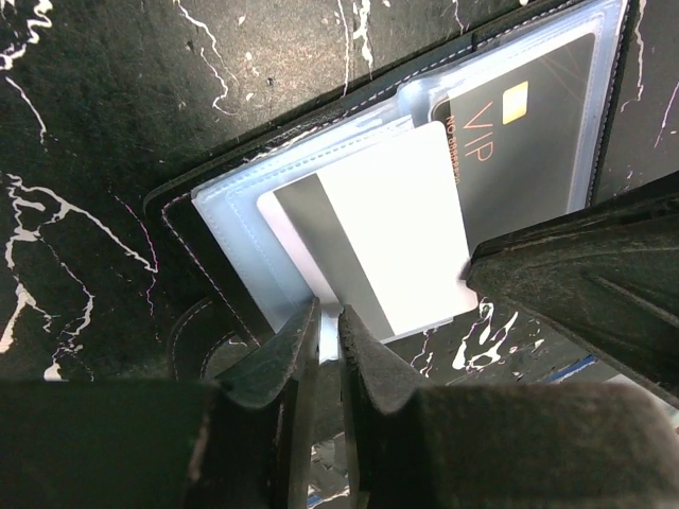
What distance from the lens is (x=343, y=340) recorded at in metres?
0.113

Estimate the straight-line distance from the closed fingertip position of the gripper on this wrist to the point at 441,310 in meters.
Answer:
0.048

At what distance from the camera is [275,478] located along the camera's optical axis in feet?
0.209

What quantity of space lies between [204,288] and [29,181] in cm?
5.5

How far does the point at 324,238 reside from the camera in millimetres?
126

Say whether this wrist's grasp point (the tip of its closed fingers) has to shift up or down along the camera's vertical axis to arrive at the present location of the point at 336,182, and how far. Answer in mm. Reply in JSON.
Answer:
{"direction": "up", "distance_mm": 40}

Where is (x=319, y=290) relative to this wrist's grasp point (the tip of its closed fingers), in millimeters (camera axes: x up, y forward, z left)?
(8, -9, 2)

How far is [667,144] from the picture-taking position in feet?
0.645

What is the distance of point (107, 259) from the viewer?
0.111 meters

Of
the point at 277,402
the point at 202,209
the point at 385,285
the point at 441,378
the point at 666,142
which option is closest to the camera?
the point at 277,402

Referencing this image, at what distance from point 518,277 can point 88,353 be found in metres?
0.138

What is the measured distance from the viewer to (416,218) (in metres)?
0.132

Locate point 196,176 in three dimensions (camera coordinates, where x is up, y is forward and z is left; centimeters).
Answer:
(2.1, 10.8, 3.5)

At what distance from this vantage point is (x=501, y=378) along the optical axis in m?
0.281

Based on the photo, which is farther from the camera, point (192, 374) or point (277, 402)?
point (192, 374)

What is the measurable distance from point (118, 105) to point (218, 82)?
0.023 meters

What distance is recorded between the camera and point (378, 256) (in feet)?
0.449

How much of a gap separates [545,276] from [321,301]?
7.3 cm

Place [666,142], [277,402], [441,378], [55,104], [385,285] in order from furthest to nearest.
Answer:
[441,378] → [666,142] → [385,285] → [55,104] → [277,402]

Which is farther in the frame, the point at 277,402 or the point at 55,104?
the point at 55,104

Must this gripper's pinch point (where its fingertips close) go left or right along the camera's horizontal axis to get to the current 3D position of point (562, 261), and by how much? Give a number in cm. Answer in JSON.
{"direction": "right", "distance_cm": 7.2}

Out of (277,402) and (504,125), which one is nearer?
(277,402)

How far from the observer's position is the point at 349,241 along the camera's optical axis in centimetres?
13.0

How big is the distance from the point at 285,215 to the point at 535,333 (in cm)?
21.0

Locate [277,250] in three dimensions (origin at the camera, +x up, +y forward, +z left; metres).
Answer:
(0.002, 0.125, 0.016)

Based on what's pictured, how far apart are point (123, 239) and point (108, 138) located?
28 mm

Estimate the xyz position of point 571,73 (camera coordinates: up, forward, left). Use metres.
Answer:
(0.056, 0.125, -0.073)
